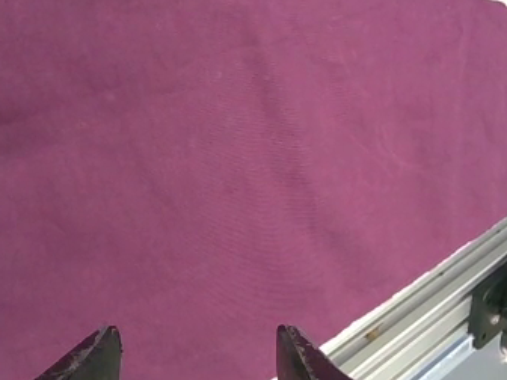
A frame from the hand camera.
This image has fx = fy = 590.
how far do the fingers have to go forward to get to the maroon cloth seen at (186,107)
Use meters.

0.112 m.

Follow the gripper's pointing line: does it get within 0.03 m of the maroon cloth? Reply YES or NO.

YES.

